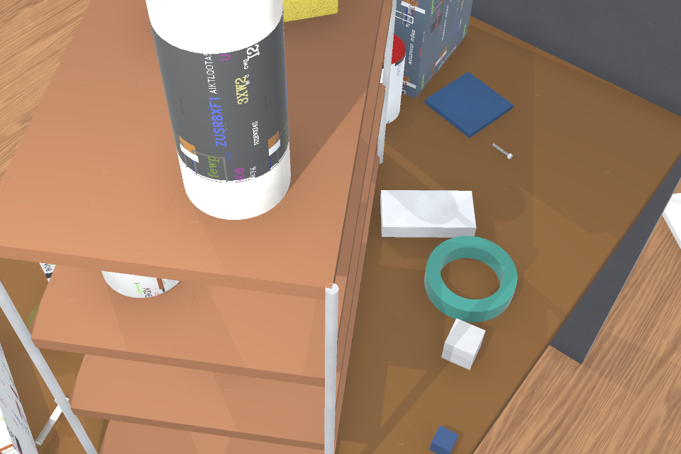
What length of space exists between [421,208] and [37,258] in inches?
23.40

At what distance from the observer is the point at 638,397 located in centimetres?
173.5

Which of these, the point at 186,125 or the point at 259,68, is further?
the point at 186,125

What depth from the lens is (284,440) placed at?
2.501 ft

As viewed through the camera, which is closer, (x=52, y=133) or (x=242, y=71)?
(x=242, y=71)

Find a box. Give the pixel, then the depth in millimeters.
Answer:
[427,213], 1070 millimeters

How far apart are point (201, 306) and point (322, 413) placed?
16.8cm

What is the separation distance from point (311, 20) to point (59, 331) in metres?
0.327

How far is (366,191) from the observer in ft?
3.057

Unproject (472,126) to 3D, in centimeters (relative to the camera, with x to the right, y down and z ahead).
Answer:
(18.6, -14.1, 118.3)

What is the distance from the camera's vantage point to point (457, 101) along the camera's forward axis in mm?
1211

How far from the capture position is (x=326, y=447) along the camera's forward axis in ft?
2.471

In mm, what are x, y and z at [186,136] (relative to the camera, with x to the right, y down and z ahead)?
(-96, -56, 524)

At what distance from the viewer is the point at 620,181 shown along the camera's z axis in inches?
44.76

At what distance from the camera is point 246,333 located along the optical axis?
0.674 metres

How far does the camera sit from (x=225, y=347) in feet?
2.188

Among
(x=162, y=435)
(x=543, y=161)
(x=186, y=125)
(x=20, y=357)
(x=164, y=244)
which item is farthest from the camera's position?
(x=543, y=161)

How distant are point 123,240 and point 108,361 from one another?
274 mm
